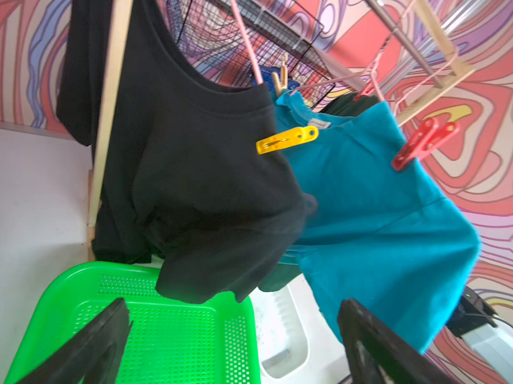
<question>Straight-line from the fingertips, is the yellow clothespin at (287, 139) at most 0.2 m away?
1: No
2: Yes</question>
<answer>2: Yes</answer>
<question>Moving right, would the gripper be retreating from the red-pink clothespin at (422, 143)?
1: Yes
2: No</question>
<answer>2: No</answer>
